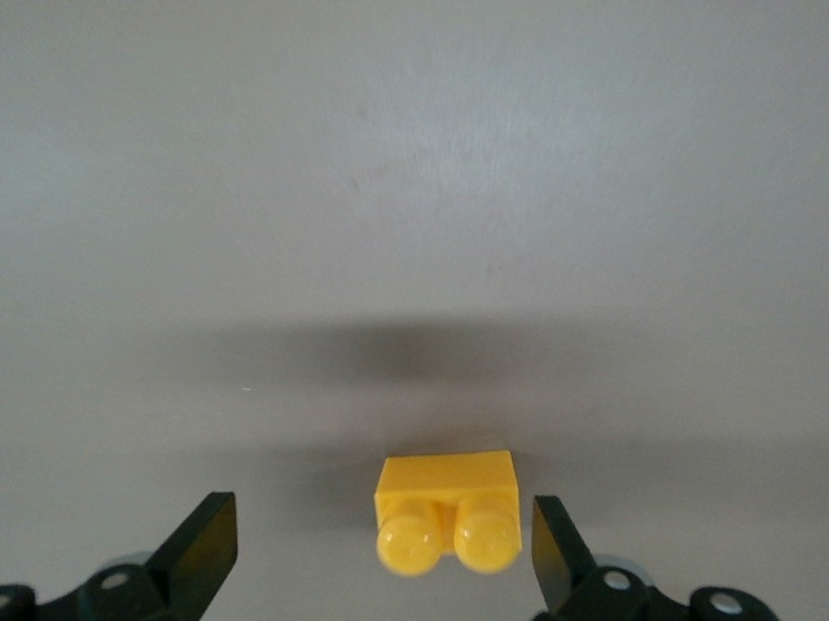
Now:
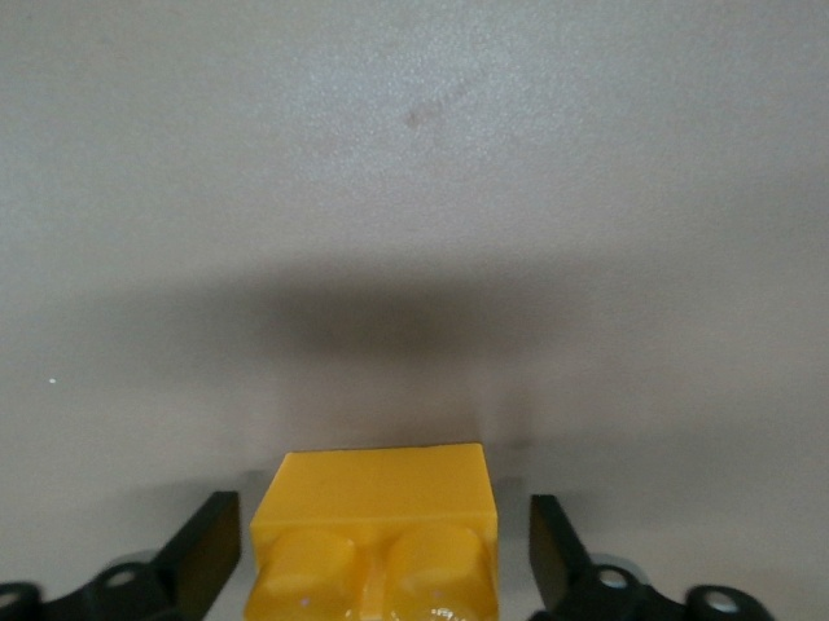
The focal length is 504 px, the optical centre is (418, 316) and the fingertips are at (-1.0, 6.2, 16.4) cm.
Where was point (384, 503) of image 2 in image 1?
[449, 485]
